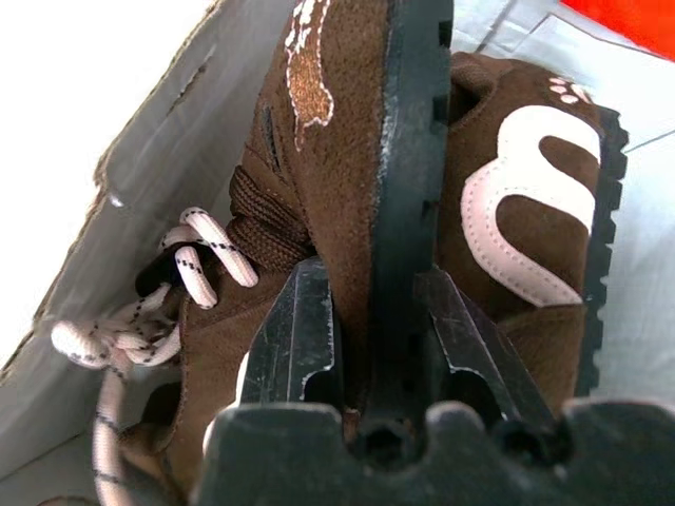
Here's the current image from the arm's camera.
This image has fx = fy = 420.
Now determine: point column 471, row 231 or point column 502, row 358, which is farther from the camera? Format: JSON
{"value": "point column 471, row 231"}
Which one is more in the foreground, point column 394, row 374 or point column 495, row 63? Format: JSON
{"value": "point column 394, row 374"}
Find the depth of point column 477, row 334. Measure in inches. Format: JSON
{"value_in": 2.7}
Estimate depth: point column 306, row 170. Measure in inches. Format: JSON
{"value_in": 2.9}
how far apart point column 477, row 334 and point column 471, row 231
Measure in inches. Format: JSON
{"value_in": 1.8}
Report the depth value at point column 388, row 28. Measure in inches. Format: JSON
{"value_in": 2.6}
